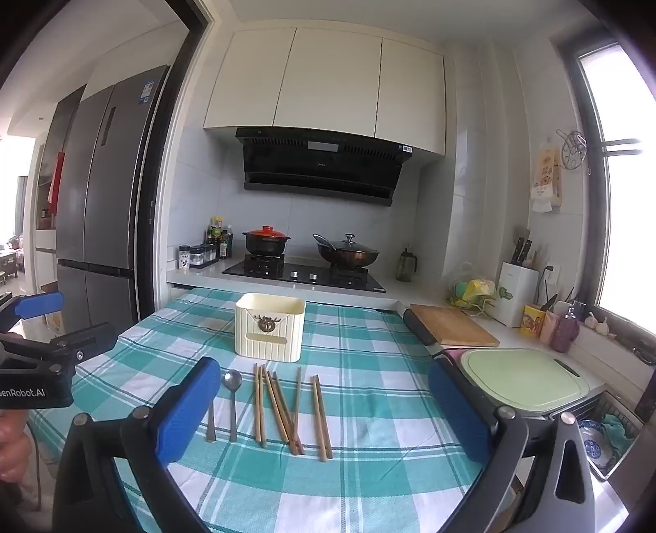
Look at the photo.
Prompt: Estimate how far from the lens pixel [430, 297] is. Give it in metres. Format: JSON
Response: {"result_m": 1.100}

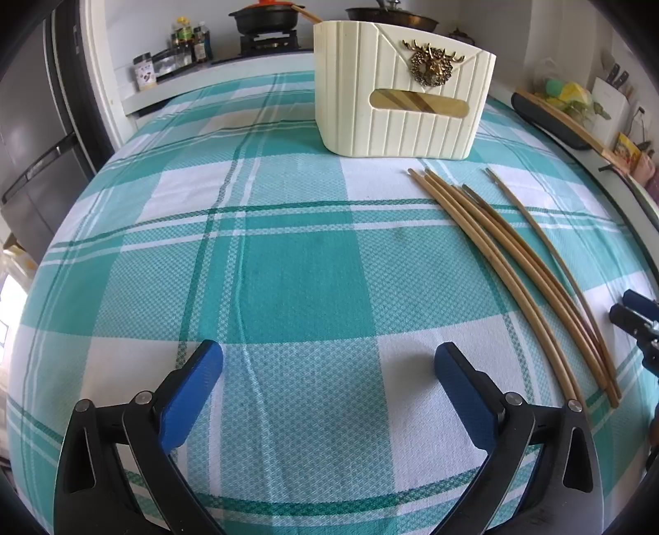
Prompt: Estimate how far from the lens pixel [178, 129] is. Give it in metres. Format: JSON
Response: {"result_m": 0.288}

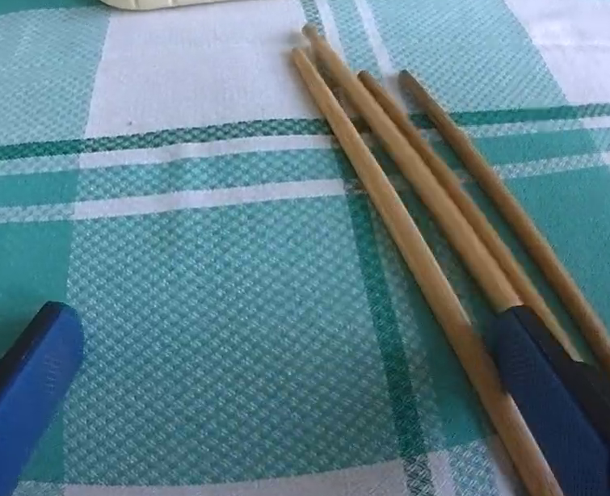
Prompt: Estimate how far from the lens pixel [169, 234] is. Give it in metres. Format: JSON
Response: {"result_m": 0.126}

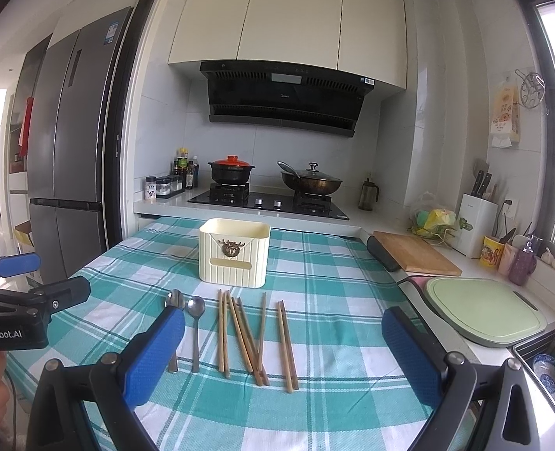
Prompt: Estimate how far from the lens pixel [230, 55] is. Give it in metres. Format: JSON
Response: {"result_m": 0.941}

